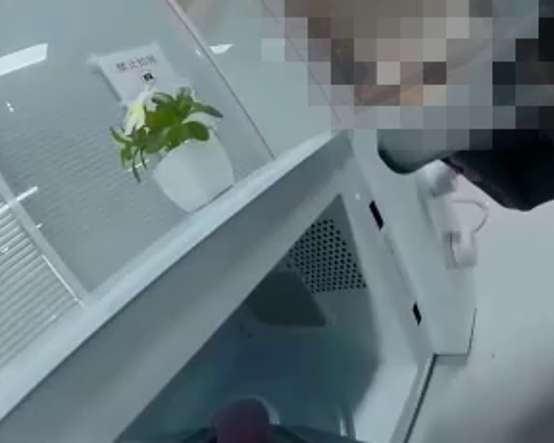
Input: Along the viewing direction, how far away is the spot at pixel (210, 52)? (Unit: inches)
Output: 55 in
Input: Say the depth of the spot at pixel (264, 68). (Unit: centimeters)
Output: 174 cm
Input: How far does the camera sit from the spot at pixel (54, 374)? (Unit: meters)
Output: 0.06 m
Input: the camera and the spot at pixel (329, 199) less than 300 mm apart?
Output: yes
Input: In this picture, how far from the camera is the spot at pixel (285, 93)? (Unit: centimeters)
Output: 182 cm
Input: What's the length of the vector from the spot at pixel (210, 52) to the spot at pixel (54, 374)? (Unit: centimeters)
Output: 163 cm
